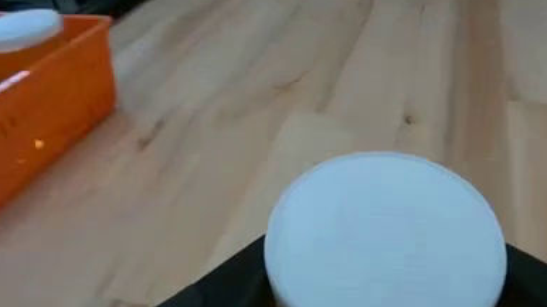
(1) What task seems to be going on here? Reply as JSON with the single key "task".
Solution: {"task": "moving round white-topped items to or from an orange bin"}
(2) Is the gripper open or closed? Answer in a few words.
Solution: Partly open, around an object
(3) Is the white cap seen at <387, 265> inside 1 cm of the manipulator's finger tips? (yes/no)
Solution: No.
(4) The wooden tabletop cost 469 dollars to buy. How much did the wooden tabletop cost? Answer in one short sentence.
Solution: The wooden tabletop cost 469 dollars.
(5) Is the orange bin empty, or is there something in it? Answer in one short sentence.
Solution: The orange bin has something with a white top in it.
